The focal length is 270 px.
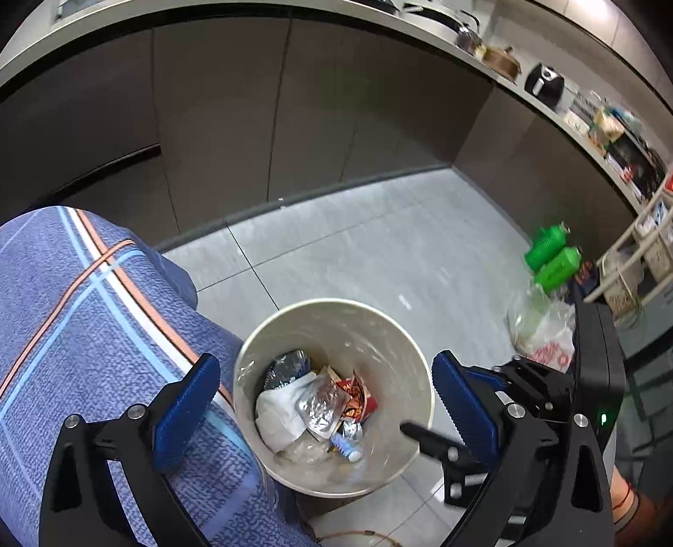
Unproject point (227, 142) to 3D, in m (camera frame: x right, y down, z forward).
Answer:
(-0.302, -0.368, 0.635)

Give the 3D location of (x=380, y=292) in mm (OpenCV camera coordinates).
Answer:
(148, 63, 896)

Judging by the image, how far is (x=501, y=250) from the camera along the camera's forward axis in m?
1.245

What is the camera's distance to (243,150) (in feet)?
2.276

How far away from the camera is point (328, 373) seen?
0.376 metres

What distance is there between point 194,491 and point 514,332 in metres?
1.185

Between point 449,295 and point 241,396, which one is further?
point 449,295

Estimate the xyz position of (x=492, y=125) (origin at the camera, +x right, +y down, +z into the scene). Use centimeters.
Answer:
(95.4, -91.2, 123.5)

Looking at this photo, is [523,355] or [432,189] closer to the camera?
[523,355]

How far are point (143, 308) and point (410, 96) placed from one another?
1138mm

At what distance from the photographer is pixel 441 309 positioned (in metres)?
0.921

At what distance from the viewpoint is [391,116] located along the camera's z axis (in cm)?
93.1

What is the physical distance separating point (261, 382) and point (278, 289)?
502mm

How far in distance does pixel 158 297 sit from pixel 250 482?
0.377ft

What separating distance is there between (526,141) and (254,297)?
1626 mm

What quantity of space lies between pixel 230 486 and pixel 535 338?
117.1 cm

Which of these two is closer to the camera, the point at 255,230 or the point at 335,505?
the point at 335,505

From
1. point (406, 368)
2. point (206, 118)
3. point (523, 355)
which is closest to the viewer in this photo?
point (406, 368)

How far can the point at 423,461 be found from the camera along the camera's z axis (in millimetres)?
595

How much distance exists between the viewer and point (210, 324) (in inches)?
6.04

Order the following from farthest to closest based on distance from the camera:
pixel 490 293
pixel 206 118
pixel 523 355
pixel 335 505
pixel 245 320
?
pixel 490 293, pixel 523 355, pixel 245 320, pixel 206 118, pixel 335 505

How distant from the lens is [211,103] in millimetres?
507

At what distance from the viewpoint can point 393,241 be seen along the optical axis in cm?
105.3
